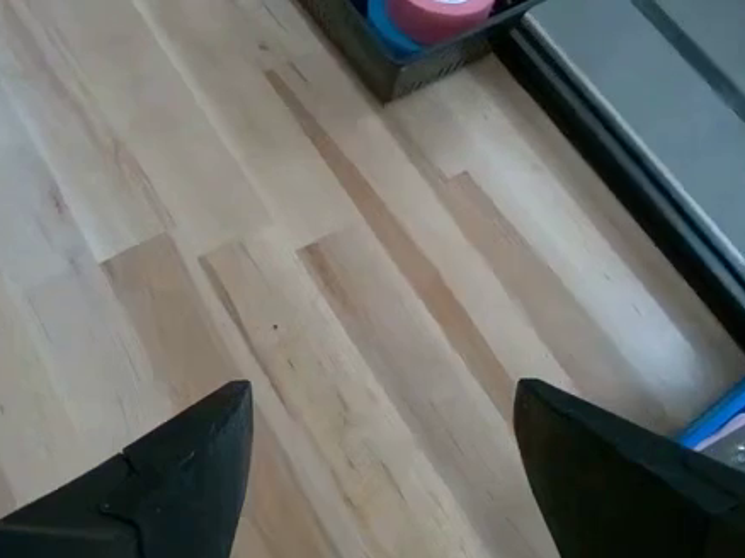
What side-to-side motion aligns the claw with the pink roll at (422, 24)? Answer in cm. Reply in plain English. 3.5 cm to the right to line up with the pink roll at (422, 24).
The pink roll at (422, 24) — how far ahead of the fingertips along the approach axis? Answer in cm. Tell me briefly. About 24.4 cm.
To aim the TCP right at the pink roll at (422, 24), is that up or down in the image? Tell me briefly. Up in the wrist-cam view.
